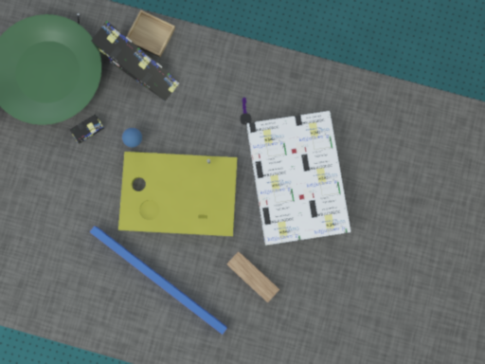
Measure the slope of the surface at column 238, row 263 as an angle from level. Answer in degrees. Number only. 0
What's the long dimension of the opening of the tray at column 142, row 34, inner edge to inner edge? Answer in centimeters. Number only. 6.4
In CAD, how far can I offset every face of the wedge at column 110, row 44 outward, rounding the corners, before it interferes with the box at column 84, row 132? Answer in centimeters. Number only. 9.4
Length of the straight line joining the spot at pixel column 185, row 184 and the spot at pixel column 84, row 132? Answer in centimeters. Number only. 20.3
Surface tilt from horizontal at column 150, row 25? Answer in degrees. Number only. 1
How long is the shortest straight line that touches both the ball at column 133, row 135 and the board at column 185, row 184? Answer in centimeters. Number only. 0.8
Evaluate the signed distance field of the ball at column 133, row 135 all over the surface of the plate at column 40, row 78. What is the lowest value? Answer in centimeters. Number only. 8.3
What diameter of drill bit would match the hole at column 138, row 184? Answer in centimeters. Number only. 2.6
